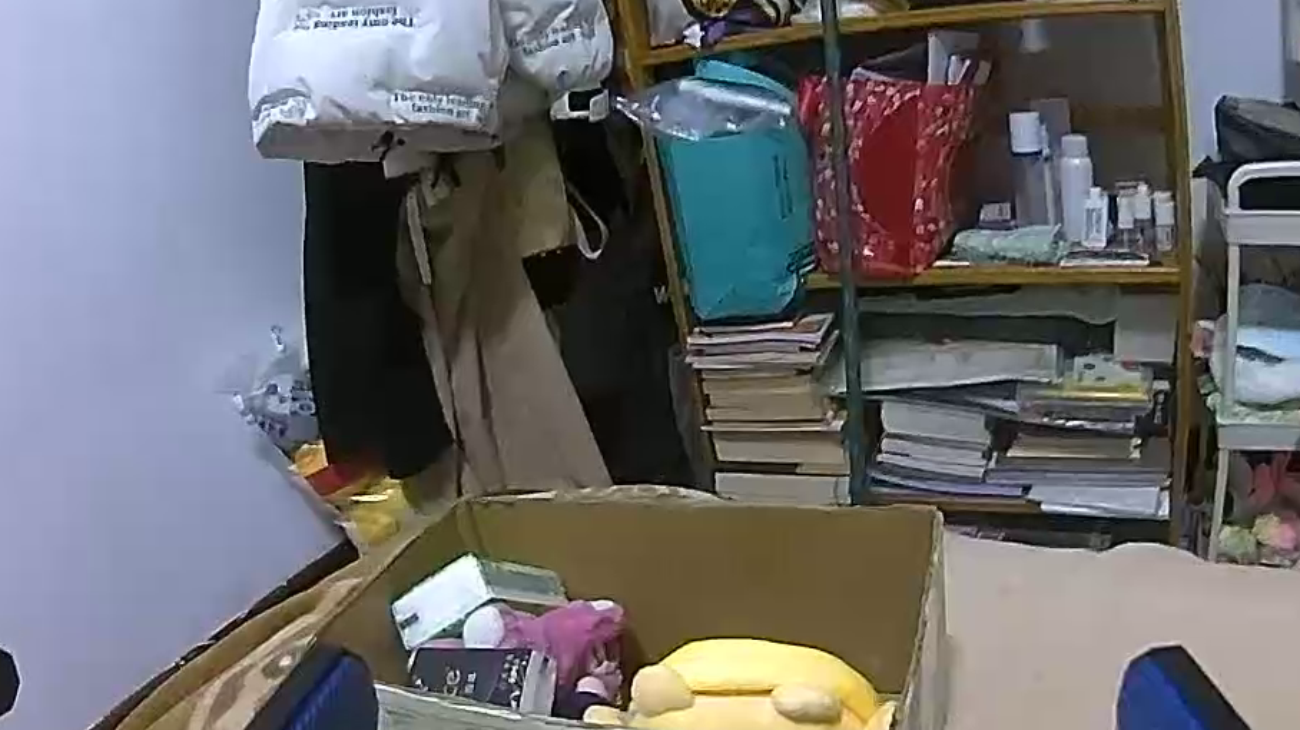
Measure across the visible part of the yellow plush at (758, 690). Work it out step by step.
Real size: about 8.8 cm
Edges: (635, 677), (894, 706)
Size in the image = sqrt((894 - 635)^2 + (706 - 677)^2) = 261 px
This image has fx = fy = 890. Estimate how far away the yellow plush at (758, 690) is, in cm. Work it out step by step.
Depth = focal length * real size / size in the image = 890 * 8.8 / 261 = 30.0 cm
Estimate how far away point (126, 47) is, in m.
0.975
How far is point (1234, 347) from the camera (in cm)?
82.9
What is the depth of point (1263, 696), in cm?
36.4
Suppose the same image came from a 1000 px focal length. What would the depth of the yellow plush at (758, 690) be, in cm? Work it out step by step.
Depth = focal length * real size / size in the image = 1000 * 8.8 / 261 = 33.7 cm
